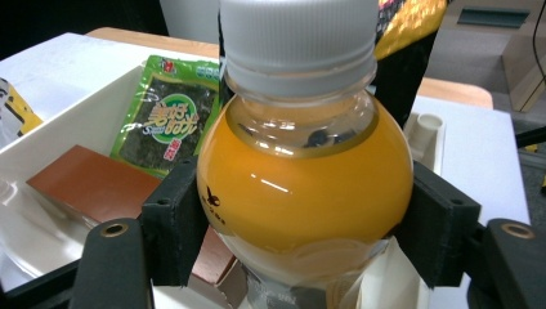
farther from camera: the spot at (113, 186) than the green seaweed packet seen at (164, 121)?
Nope.
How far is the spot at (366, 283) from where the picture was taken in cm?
Maybe 19.7 centimeters.
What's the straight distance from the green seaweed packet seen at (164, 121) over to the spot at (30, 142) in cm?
I'd say 10.3 centimeters.
